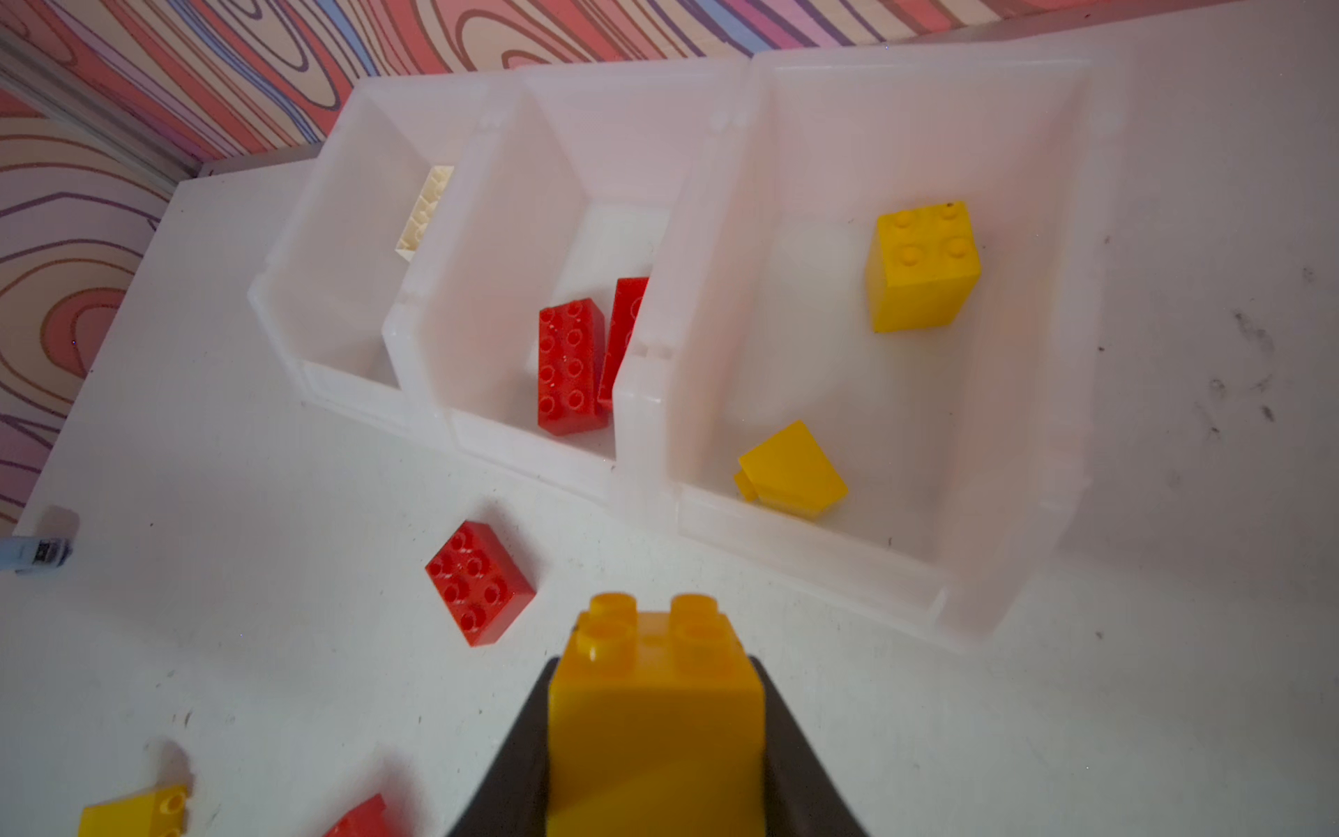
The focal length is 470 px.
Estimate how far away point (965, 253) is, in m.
0.179
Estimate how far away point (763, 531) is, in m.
0.171
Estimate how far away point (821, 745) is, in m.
0.184
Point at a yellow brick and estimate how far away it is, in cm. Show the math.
Pixel: (657, 687)
Endpoints: (549, 715), (763, 715)
Apparent size = 763 − 549 = 214 px
Physical size ≈ 3.3 cm
Distance from the camera = focal length × physical size ÷ apparent size = 470 × 3.3 ÷ 214 = 7.2 cm
